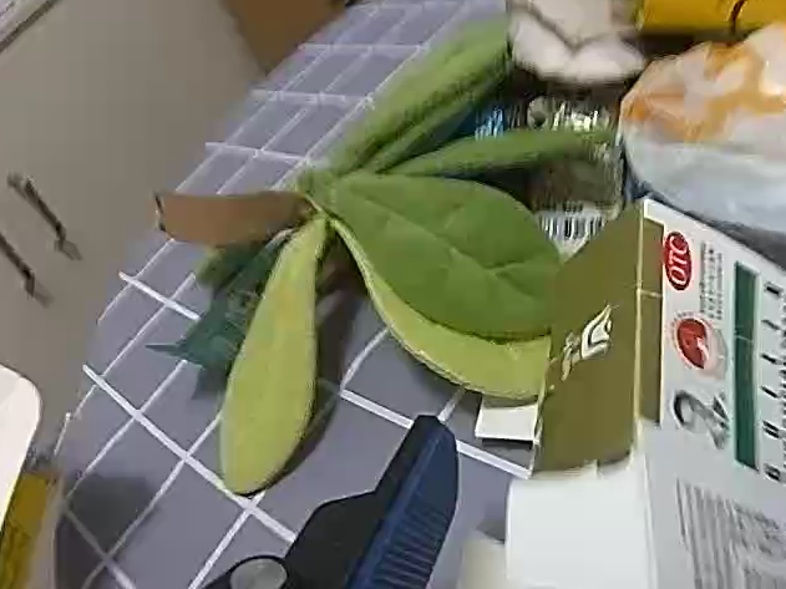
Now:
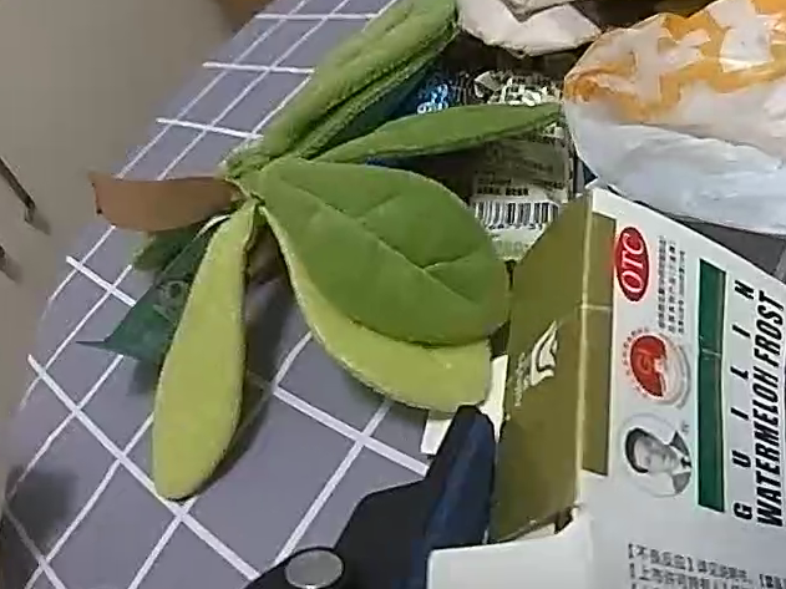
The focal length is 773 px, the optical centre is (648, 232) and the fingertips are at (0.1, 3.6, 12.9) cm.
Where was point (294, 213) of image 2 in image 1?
[367, 222]
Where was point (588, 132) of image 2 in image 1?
[642, 151]
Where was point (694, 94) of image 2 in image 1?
[738, 117]
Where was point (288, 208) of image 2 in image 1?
[361, 218]
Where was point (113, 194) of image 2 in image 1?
[178, 210]
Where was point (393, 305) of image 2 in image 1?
[463, 304]
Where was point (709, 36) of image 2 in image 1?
[749, 65]
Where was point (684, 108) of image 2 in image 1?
[729, 130]
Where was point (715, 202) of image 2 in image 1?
[758, 211]
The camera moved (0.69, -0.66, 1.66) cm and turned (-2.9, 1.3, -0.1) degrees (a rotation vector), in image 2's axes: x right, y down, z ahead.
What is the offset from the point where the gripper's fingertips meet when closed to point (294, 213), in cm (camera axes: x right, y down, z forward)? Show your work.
In image 1: (367, 222)
Lens distortion: too large to triangulate
Depth by eye ≈ 15.1 cm
Right of the camera ≈ -7.5 cm
Down from the camera ≈ -0.4 cm
From the fingertips = (right, down, depth) − fingertips = (-7.5, -0.4, 15.1) − (0.1, 3.6, 12.9) = (-7.6, -4.0, 2.2) cm
Between the fingers? no
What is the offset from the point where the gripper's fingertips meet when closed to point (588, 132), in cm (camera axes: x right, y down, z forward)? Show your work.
In image 1: (642, 151)
Lens distortion: small
With the camera's turn undone = (642, 151) rotated by (2.9, -1.3, 0.1) degrees = (625, 111)
Disparity in x = 625 − 588 = 37 px
Pixels from centre = 625 − 648 = -23 px
Depth = (focal length × move right − pixels from centre × move ahead) ÷ disparity = (773 × 0.69 − (-23) × 1.66) ÷ 37 = (533.37 − (-38.18)) ÷ 37 = 571.55 ÷ 37 = 15.4 cm
Right of the camera = (x − centre x) × depth ÷ focal length = (588 − 648) × 15.4 ÷ 773 = -1.2 cm
Down from the camera = (y − centre y) × depth ÷ focal length = (132 − 232) × 15.4 ÷ 773 = -2.0 cm
From the fingertips = (right, down, depth) − fingertips = (-1.2, -2.0, 15.4) − (0.1, 3.6, 12.9) = (-1.3, -5.6, 2.5) cm
Between the fingers? no
